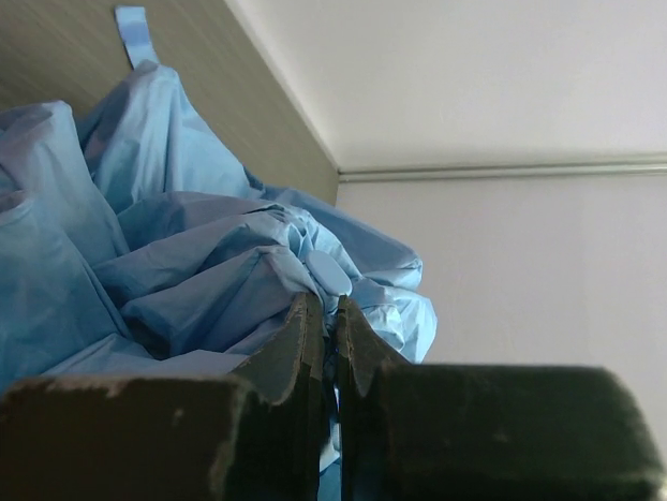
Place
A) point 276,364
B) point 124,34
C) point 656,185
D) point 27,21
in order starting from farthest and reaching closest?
point 656,185 > point 124,34 > point 27,21 > point 276,364

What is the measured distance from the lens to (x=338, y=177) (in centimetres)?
94.4

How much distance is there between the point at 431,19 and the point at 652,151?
0.52 m

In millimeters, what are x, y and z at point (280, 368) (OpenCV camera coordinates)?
(-10, 23, 83)

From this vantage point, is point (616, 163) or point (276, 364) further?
point (616, 163)

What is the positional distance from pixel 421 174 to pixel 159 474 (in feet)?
3.08

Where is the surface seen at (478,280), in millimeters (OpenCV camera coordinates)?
(284, 59, 819)

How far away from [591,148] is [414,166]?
0.34 meters

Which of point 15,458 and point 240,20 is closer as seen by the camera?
point 15,458

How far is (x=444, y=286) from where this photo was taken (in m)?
0.84

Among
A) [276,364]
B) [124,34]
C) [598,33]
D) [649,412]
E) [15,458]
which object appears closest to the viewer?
[15,458]

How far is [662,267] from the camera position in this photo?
72.5 centimetres

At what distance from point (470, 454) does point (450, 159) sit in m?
0.91

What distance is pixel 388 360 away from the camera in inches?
3.39

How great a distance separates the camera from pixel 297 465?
0.06 m

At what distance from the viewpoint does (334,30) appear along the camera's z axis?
609mm

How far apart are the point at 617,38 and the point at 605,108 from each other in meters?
0.15

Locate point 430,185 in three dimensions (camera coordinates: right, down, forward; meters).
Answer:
(0.213, -0.144, 0.925)

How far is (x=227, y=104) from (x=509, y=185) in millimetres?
597

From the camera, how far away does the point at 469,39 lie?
59.1 centimetres

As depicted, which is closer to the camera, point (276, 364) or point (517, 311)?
point (276, 364)

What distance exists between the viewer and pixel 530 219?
2.715 ft

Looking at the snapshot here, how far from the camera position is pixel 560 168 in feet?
2.75
